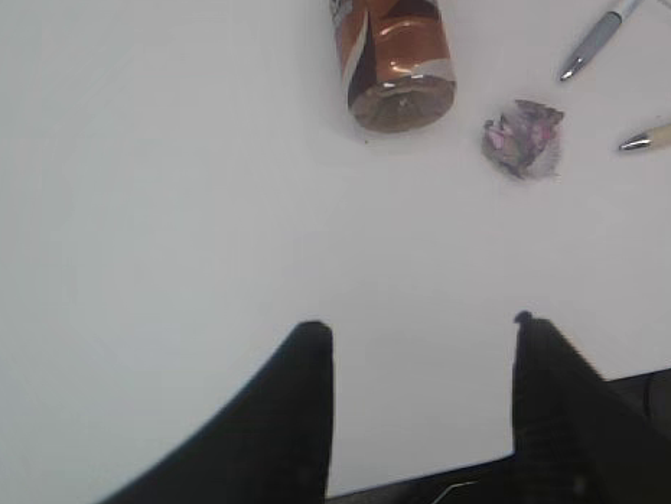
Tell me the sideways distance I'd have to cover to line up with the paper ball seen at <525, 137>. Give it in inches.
Right 2.2 inches
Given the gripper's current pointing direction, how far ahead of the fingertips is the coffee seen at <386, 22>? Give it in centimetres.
25.3 centimetres
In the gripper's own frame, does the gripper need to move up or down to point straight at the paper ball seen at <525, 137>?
Down
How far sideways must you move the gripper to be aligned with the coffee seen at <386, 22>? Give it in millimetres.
Left 17 millimetres
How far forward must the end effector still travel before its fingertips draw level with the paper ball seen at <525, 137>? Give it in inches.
10.3 inches
